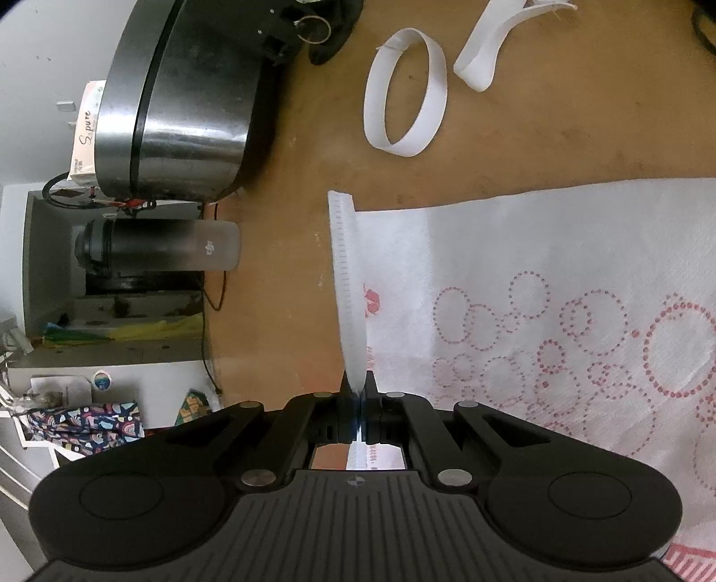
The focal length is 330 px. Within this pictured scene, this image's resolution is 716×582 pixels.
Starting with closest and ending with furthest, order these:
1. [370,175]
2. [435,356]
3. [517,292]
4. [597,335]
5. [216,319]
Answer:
[597,335] < [517,292] < [435,356] < [370,175] < [216,319]

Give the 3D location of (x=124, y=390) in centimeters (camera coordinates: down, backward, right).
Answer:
(48.7, -151.5, -131.4)

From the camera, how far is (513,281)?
10.9 cm

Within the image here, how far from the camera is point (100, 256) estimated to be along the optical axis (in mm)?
322

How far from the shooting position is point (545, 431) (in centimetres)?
6.6

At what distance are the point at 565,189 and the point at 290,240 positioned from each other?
0.767ft

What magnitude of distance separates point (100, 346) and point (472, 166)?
2433mm

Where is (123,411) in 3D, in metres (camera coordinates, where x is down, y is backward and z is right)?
(0.551, -1.347, -1.193)

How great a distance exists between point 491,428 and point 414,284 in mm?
89

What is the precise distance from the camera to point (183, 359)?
1835 millimetres

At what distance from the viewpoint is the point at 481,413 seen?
7.9 centimetres

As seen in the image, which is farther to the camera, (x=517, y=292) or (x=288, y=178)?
(x=288, y=178)

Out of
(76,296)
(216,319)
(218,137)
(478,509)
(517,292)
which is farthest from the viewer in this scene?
(76,296)

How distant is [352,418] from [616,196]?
106 mm

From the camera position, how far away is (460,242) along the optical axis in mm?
128

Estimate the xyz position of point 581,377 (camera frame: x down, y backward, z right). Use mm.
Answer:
(23, -86, 72)

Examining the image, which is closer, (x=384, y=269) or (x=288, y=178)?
(x=384, y=269)

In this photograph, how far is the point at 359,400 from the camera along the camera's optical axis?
0.102 meters

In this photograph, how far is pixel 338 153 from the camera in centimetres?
20.9

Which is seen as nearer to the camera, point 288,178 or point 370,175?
point 370,175

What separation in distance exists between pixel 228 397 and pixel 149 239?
0.301 meters

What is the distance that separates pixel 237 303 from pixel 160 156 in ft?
0.750

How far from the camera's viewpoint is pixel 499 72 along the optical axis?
0.327 feet
